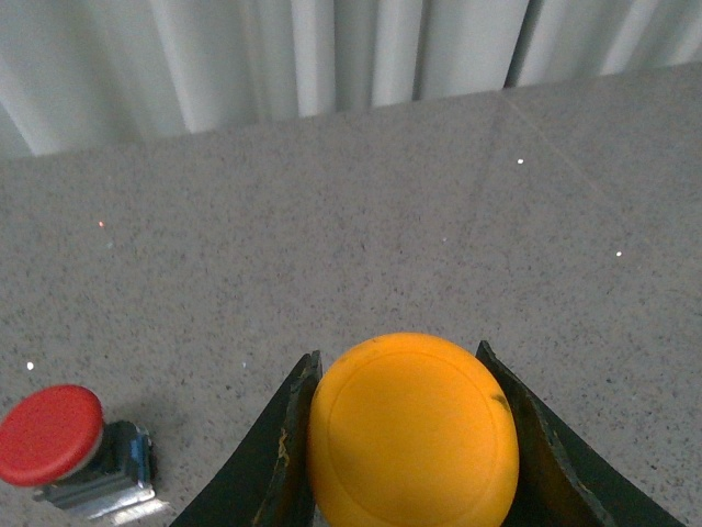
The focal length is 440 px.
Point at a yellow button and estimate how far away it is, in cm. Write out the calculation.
Position in the image: (412, 444)
Endpoints: (309, 429), (514, 429)
Span in pixels = 514 - 309 = 205 px
Real span: about 3.5 cm
Depth = focal length * real span / span in pixels = 440 * 3.5 / 205 = 7.5 cm
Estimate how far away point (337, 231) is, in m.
0.347
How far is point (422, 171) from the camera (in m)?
0.405
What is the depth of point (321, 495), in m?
0.073
